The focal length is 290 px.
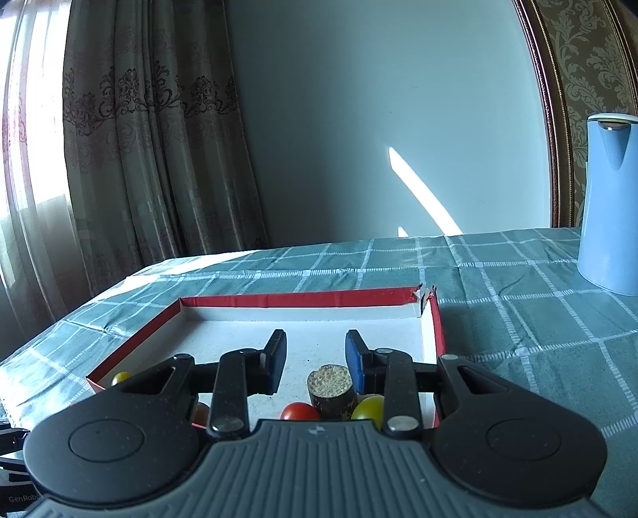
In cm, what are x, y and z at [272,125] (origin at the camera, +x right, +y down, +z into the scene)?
(-19.3, -62.0, 121.3)

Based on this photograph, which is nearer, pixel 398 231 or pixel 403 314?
pixel 403 314

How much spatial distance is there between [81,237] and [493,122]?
137.3 centimetres

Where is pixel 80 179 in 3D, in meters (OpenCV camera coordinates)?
(-0.776, -0.281, 0.726)

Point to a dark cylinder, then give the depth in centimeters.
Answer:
[331, 385], 19.5 centimeters

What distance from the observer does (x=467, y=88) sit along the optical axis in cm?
77.2

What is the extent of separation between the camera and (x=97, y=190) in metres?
0.804

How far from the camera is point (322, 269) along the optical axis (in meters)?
0.498

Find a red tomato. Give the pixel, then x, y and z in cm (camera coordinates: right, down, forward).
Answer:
(300, 411), at (-1.1, 10.0, 18.8)

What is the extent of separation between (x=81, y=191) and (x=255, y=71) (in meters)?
0.916

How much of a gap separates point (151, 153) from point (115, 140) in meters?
0.150

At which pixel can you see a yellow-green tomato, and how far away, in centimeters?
[369,407], 17.0 centimeters

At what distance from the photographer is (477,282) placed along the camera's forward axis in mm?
355

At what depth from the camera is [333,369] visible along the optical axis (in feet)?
0.690

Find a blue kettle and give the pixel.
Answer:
(610,203)

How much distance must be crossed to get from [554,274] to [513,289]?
0.093m

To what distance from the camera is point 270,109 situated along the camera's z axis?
3.907ft

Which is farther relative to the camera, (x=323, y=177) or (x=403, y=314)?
(x=323, y=177)

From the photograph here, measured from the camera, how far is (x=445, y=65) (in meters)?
0.777

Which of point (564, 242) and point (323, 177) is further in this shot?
point (323, 177)

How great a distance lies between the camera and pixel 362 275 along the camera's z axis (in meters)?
0.445
